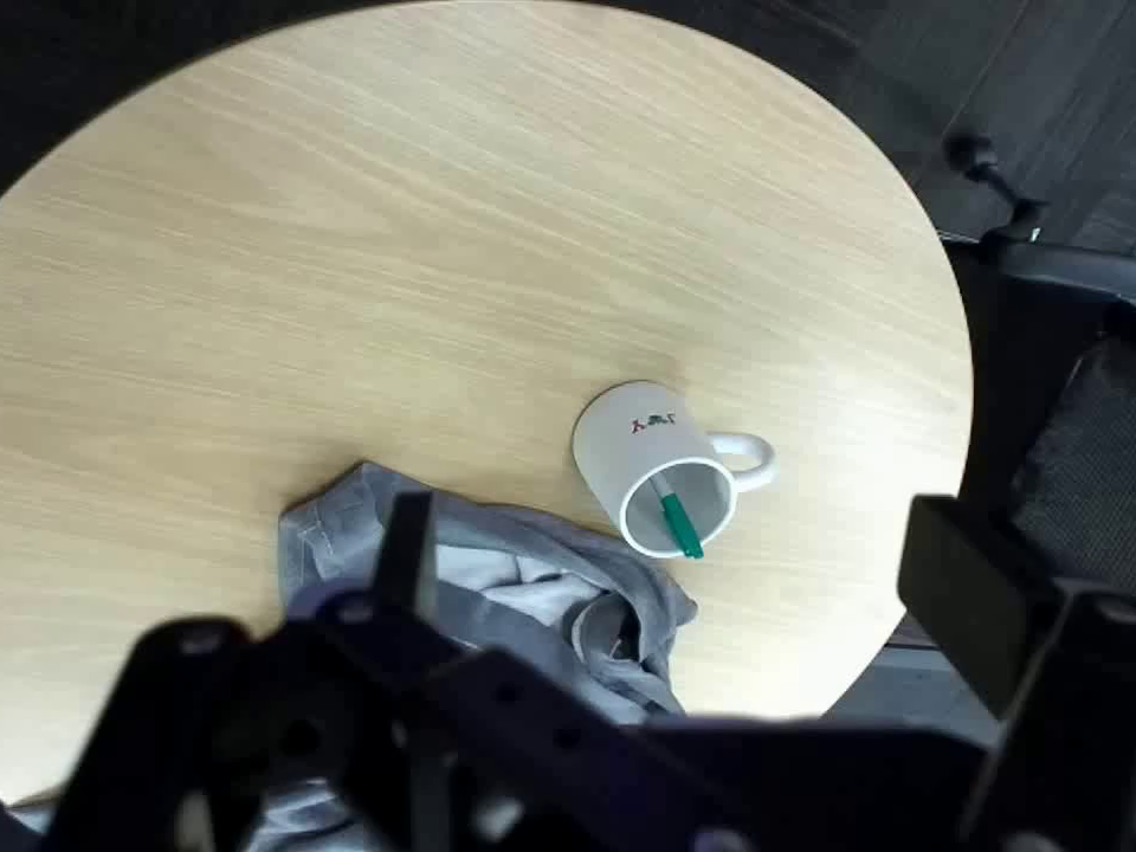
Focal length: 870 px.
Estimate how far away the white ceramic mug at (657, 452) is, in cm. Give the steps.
True size ≈ 13.1 cm
Edges: (601, 396), (727, 522)
Apparent size = √((727 − 601)² + (522 − 396)²) = 178 px
Depth = focal length × true size ÷ apparent size = 870 × 13.1 ÷ 178 = 64.0 cm
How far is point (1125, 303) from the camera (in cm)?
105.4
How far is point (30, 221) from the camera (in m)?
0.516
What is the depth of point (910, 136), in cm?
141.1
